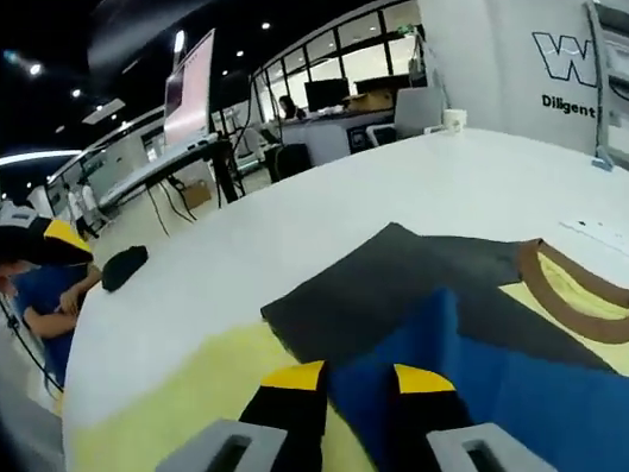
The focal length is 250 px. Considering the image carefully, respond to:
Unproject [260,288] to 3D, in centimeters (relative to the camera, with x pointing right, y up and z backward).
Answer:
(-4.7, -4.5, -21.2)

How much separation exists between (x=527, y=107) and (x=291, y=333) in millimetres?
2580

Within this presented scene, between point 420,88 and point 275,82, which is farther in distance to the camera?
point 275,82

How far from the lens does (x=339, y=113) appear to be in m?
2.00

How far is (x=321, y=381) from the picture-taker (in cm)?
9.3

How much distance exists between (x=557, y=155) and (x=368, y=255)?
63.4cm

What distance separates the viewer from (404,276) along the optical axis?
0.17 m

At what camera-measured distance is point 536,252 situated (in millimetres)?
144

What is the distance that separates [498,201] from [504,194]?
30 mm

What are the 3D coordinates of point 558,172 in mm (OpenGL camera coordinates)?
(447, 132, -294)

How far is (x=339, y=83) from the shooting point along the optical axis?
2.52 meters

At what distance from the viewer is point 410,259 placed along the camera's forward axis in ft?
0.59

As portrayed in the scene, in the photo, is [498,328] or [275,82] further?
[275,82]

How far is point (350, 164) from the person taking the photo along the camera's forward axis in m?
0.50

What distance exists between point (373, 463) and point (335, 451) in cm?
1.9

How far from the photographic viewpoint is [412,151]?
511 mm

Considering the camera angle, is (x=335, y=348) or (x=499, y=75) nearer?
(x=335, y=348)

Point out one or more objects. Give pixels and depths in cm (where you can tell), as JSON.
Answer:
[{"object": "seated person", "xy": [39, 287]}, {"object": "brown collar", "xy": [584, 291]}, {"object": "template", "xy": [182, 417], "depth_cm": 11.1}, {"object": "garment", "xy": [527, 370], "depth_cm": 8.2}]
